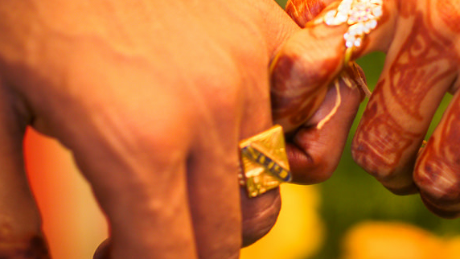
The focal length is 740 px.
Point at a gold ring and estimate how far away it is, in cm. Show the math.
Location: (264, 162)
Edge pixels: (254, 196), (276, 125)
Span in the image = sqrt((276 - 254)^2 + (196 - 125)^2) = 74 px
Actual span: about 2.0 cm
Distance = focal length * actual span / span in the image = 740 * 2.0 / 74 = 20.0 cm
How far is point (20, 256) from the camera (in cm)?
18.1
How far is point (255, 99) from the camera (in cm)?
19.5
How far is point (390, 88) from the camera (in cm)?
22.2
